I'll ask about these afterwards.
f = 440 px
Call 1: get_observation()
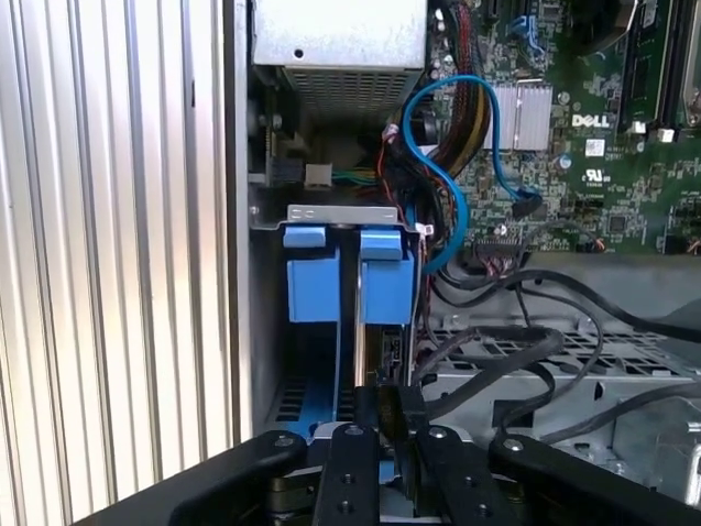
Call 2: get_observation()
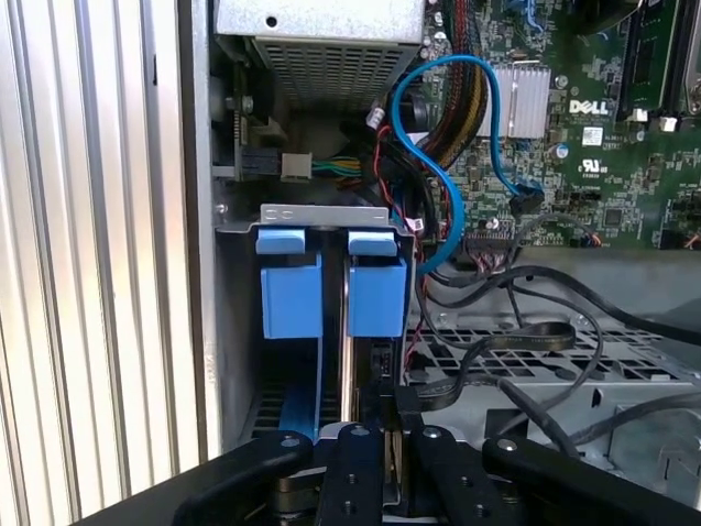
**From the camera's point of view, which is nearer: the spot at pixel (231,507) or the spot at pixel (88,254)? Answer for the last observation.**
The spot at pixel (231,507)

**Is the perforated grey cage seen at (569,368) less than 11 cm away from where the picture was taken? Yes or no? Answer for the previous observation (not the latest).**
No

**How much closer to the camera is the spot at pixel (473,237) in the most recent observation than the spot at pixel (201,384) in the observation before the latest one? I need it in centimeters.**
6.4 cm

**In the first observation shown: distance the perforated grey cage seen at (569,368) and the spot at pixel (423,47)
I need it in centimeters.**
19.9 cm

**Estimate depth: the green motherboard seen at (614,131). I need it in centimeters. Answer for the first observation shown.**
30.0 cm

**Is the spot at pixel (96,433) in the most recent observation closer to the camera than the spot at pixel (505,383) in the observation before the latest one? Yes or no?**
No

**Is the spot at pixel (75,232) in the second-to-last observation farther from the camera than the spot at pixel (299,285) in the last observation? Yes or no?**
Yes

